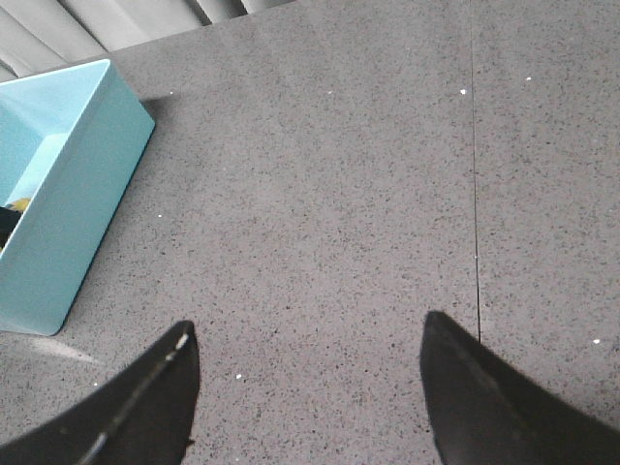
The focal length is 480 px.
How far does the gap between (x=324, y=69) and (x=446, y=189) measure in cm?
23.8

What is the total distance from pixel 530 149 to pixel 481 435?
0.379 metres

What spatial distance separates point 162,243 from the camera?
0.521 metres

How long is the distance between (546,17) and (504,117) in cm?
13.1

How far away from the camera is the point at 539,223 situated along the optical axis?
373 millimetres

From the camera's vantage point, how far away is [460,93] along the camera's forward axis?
471 millimetres

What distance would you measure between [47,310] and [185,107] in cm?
30.3

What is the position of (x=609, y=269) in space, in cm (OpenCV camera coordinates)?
(21.1, 3.4, 33.6)

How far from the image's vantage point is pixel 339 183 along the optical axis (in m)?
0.471

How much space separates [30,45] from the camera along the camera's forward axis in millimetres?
808

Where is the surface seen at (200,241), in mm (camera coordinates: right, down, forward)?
(-112, 22, 501)

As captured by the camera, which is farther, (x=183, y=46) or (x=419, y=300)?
(x=183, y=46)

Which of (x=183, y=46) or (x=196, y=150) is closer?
(x=196, y=150)

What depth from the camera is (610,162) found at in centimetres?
37.6

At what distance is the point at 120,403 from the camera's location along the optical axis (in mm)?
77

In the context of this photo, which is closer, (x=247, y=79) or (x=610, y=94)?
(x=610, y=94)

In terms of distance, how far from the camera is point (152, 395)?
83mm

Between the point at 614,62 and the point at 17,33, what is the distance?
845 mm

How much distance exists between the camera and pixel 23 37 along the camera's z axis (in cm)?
79.4

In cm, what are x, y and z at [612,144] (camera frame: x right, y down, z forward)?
(24.3, -6.1, 38.3)

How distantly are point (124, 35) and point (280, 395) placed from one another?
25.81 inches

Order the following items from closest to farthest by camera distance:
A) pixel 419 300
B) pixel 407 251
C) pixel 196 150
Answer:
pixel 419 300 < pixel 407 251 < pixel 196 150

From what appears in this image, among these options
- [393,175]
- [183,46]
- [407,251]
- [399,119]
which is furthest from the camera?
[183,46]
